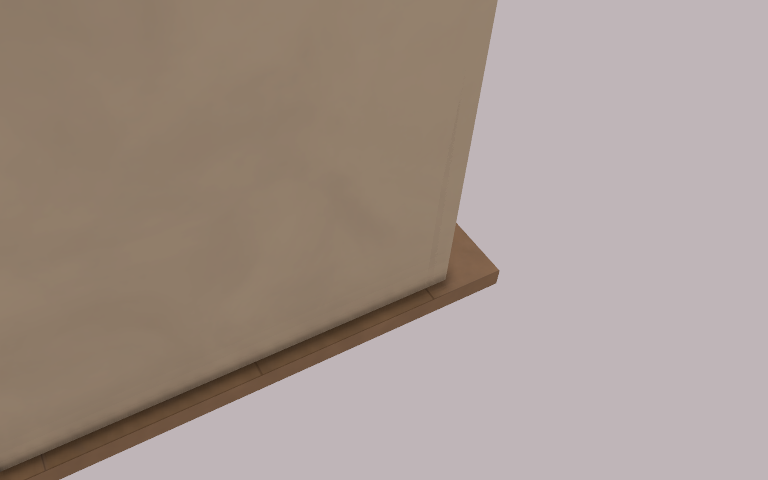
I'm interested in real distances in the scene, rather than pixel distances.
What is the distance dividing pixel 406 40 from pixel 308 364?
77.9cm

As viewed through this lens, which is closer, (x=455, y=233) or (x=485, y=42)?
(x=485, y=42)

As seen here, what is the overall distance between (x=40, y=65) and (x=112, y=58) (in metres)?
0.086

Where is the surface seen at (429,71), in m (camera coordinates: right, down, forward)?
(0.080, -0.296, 1.212)

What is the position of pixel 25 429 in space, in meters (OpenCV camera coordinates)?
(-0.666, 0.352, 1.279)

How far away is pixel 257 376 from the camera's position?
4.915 feet

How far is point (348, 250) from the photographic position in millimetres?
1433

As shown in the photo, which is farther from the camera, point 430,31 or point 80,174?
point 430,31

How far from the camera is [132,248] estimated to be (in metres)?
1.125

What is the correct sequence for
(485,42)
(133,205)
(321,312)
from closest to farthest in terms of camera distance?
(133,205) → (485,42) → (321,312)

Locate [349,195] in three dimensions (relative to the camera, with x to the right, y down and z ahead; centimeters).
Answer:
(-6.6, -8.5, 131.9)

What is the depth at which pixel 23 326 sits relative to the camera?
1.114 meters

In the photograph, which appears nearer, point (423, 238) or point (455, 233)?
point (423, 238)

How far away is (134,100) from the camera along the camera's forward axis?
0.952m

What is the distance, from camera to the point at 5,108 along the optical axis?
0.866 m

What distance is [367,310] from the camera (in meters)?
1.625

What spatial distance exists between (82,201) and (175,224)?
0.162 m

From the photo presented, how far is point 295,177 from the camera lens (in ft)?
3.977

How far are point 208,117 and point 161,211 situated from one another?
182 millimetres

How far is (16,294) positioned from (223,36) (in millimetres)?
515

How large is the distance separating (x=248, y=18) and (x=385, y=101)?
31.7cm

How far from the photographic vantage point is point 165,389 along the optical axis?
1.420 metres

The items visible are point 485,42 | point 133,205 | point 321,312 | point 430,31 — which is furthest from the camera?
point 321,312
